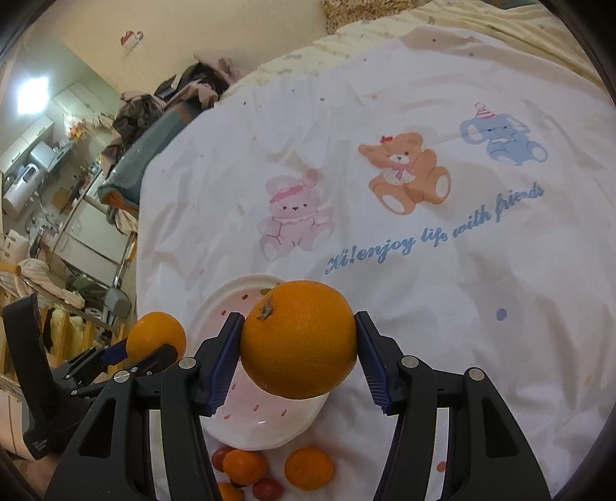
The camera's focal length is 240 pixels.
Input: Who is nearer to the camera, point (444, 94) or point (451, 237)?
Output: Point (451, 237).
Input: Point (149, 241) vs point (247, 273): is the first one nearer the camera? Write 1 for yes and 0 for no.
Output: 0
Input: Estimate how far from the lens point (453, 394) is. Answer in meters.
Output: 0.058 metres.
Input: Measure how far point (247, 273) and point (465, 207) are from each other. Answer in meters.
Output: 0.272 metres.
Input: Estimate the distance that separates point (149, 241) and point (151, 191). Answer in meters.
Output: 0.120 metres.
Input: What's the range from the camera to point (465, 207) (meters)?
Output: 0.197 metres.
